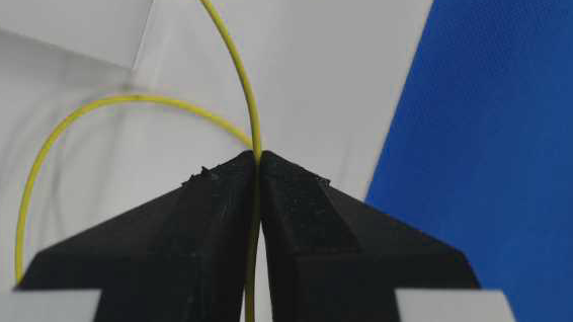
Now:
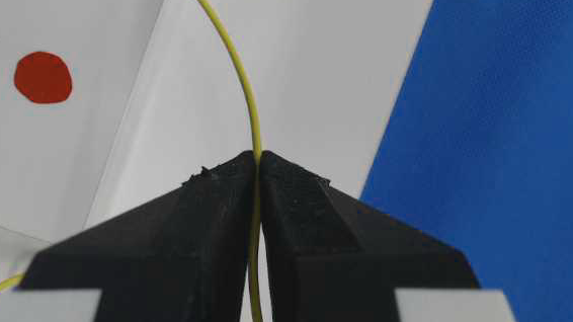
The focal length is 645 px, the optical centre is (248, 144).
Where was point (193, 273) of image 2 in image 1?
on the gripper
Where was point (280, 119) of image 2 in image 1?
out of view
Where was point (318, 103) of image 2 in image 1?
out of view
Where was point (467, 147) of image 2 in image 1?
out of view
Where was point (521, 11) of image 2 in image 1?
out of view
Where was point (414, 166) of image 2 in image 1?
out of view
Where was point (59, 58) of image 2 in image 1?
out of view
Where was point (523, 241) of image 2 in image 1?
out of view
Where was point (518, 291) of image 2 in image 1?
out of view
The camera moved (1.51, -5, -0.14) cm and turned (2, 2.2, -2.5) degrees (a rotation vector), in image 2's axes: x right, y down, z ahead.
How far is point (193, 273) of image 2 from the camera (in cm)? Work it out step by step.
Match in image 1: it moves with the camera, so can't triangulate
Depth ≈ 7.2 cm
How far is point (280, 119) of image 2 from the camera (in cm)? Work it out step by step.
Match in image 1: out of view, so can't triangulate
Depth ≈ 21.7 cm
